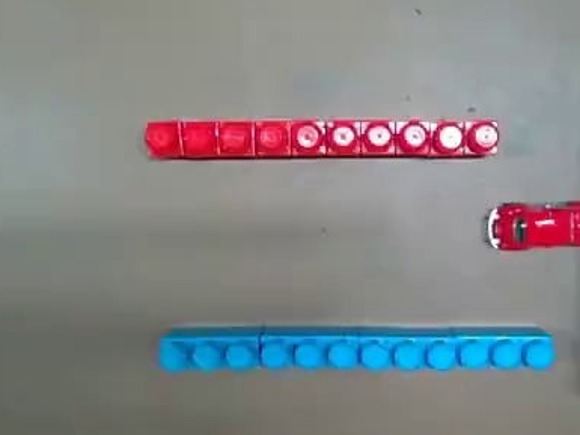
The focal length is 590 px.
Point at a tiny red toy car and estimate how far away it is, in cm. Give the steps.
Position in the image: (564, 223)
Endpoints: (545, 203), (547, 247)
Span in the image = √((547 − 545)² + (247 − 203)²) = 44 px
Real span ≈ 4.3 cm
Depth = focal length × real span / span in the image = 590 × 4.3 / 44 = 57.7 cm
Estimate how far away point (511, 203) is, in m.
0.573
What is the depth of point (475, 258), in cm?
58.7
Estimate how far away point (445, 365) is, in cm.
55.7
